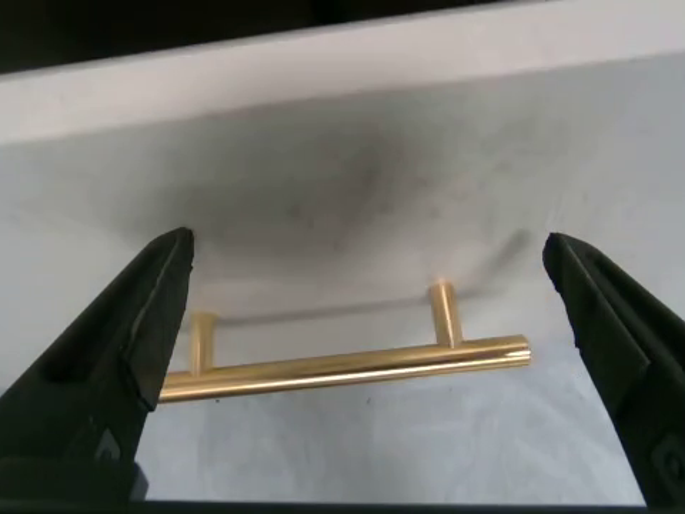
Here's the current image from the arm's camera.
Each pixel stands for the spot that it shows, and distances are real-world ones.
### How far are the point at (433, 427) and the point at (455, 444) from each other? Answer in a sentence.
The segment joining the point at (433, 427) and the point at (455, 444) has a length of 33mm.

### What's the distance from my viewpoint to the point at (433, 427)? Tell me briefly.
The point at (433, 427) sits 576mm from the camera.

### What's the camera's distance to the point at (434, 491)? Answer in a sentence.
The camera's distance to the point at (434, 491) comes out to 551mm.

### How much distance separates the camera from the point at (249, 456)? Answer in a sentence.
In camera coordinates, the point at (249, 456) has a depth of 598mm.

